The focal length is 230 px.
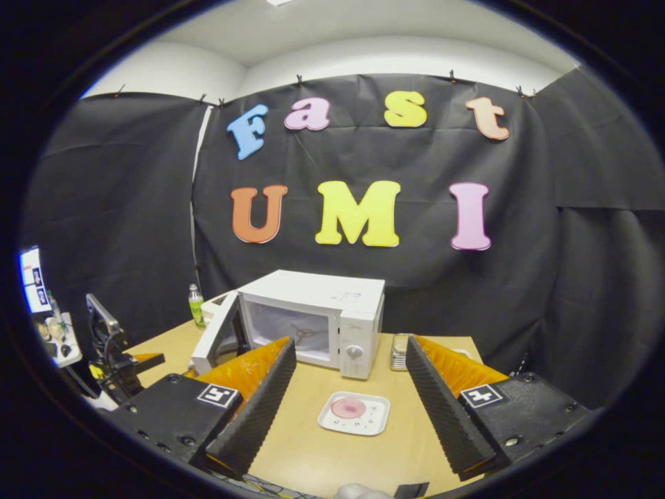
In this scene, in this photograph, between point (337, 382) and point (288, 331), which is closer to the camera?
point (337, 382)

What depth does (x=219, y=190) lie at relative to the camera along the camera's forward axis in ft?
3.59

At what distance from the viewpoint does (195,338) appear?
715 mm

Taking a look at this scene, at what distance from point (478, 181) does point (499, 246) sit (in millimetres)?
326

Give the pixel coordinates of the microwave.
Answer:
(314, 319)

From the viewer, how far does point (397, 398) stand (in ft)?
1.42

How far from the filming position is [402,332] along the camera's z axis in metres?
0.91

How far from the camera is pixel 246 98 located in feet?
3.23

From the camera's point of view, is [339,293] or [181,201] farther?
[181,201]

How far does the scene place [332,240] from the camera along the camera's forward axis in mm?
969

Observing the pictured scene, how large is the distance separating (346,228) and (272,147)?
0.60 meters

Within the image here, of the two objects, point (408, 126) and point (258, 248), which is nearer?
point (408, 126)

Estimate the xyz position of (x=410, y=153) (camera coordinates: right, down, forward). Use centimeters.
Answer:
(33.4, -48.0, 84.4)

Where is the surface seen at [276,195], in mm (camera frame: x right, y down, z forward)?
(-270, -293, 1002)

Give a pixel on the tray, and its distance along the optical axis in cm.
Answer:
[354,412], 40.0 cm

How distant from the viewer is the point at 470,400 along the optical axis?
5.7cm

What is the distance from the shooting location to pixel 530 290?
0.69m

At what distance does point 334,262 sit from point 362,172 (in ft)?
1.53

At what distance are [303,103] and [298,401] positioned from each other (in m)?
1.38
